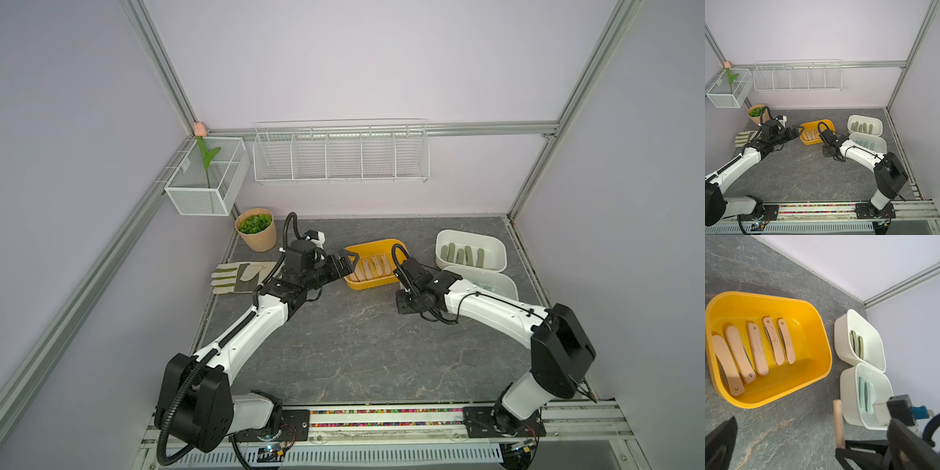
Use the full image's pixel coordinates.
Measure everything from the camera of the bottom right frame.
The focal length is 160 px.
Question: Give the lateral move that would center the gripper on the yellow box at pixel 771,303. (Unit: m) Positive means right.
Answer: -0.069

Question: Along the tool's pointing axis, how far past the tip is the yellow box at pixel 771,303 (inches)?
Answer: 9.4

